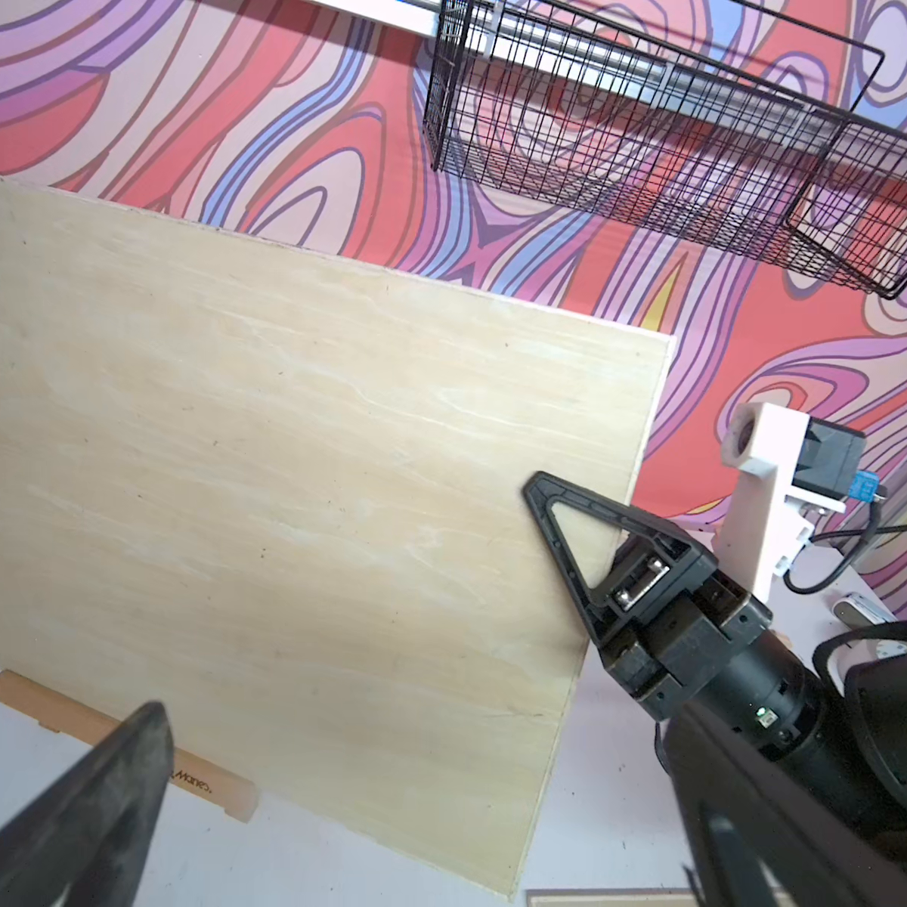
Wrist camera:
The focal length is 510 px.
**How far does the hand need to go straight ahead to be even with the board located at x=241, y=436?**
0.196 metres.

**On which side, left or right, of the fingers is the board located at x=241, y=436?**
Left.

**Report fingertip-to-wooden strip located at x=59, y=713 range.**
0.360 metres.

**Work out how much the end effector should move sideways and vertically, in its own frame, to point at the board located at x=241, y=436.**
Left by 0.100 metres, down by 0.036 metres.

